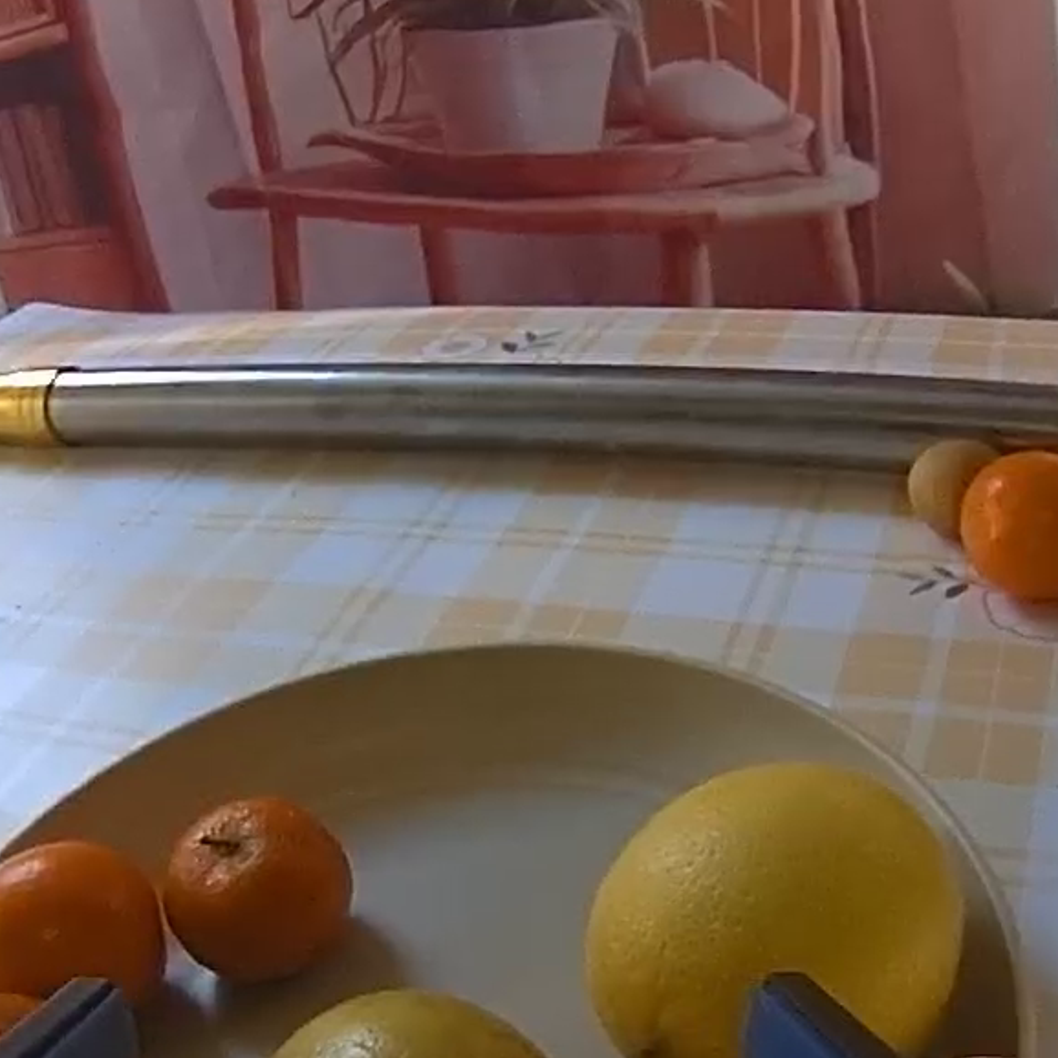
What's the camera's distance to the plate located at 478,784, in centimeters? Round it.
29 cm
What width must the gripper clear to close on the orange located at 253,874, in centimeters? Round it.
3 cm
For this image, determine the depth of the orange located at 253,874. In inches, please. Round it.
10 in
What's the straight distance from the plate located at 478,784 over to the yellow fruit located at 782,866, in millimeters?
108 mm
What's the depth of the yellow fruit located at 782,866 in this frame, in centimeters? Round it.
19 cm
